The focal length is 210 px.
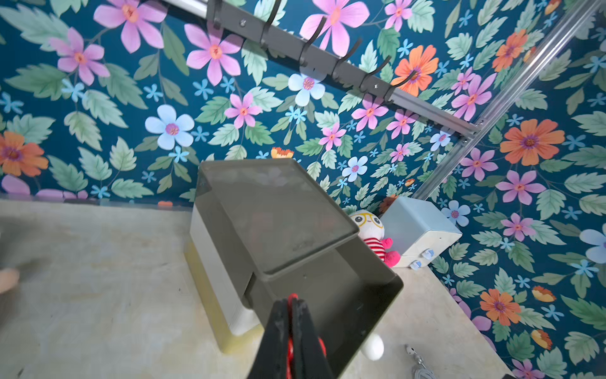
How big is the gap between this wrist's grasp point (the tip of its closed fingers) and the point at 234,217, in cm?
19.6

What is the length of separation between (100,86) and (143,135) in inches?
3.72

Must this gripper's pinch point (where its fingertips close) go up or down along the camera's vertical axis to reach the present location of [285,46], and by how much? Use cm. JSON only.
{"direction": "up", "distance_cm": 28.7}

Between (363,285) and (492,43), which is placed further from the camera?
(492,43)

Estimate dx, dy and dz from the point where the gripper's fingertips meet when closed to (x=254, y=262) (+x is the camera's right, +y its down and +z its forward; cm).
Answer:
(-4.1, 2.1, 13.1)

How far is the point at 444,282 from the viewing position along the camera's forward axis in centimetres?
75.2

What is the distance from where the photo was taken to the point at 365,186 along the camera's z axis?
0.722m

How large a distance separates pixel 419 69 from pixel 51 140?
779mm

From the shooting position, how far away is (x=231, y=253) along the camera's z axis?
0.856 ft

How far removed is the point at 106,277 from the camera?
1.159ft

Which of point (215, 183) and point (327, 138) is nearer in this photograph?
point (215, 183)

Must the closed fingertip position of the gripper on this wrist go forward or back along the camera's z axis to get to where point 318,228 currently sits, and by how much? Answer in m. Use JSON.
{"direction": "forward", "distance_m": 0.227}

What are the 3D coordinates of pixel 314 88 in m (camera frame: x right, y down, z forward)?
(0.047, -0.213, 0.469)

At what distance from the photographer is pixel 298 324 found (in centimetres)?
7.5

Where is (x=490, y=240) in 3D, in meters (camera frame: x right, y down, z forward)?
(0.616, 0.146, 0.656)

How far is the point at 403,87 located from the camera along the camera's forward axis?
20.87 inches

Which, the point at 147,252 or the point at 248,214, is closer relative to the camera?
the point at 248,214

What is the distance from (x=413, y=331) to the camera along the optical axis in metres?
0.521

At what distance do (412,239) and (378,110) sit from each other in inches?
13.75

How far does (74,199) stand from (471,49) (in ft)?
3.154

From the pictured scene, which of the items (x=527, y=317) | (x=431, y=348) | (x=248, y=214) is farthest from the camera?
(x=527, y=317)

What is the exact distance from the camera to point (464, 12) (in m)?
0.459

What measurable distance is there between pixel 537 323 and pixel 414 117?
611 millimetres

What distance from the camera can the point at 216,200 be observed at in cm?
27.8

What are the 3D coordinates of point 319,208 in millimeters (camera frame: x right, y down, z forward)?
(45, 29, 359)

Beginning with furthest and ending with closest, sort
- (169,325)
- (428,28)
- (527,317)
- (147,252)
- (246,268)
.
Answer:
(527,317)
(428,28)
(147,252)
(169,325)
(246,268)

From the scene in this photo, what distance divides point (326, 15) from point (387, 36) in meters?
0.146
